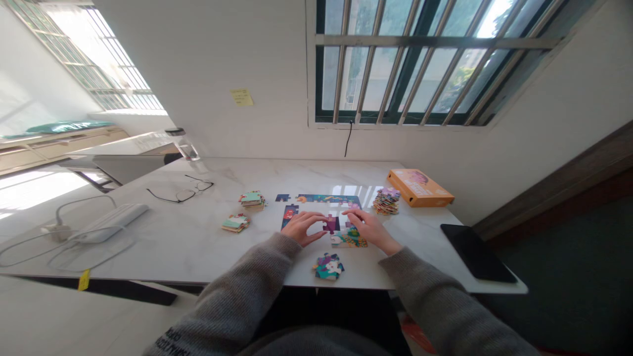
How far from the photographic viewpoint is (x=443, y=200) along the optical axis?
1.677 feet

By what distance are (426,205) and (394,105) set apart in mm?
663

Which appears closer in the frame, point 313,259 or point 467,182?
point 313,259

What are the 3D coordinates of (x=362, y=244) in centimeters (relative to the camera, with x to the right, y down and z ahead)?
(11.4, 22.0, 39.9)

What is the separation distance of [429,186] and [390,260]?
39.1 cm

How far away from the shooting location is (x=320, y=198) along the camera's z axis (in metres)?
0.57

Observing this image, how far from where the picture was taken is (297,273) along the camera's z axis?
327 mm

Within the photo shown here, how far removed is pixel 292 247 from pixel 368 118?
854 millimetres

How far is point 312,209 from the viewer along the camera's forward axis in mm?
520

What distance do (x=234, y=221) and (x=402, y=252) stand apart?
42.7cm

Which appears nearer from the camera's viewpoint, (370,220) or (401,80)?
(370,220)

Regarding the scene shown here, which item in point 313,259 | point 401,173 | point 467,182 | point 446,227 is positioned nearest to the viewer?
point 313,259

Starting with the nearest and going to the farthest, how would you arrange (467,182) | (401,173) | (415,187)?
(415,187) < (401,173) < (467,182)

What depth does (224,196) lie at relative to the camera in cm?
59.0

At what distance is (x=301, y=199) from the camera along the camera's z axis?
566mm

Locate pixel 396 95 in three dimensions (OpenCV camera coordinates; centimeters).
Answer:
(37.7, -54.1, 74.4)

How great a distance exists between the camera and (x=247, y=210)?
0.50 m

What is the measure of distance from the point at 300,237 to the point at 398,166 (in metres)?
0.73

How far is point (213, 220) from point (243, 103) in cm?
64.1

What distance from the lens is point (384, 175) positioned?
0.75m

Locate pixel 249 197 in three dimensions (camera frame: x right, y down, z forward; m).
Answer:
(-0.214, 0.070, 0.483)

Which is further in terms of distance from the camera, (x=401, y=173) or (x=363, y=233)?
(x=401, y=173)

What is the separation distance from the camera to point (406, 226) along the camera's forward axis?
47.1cm
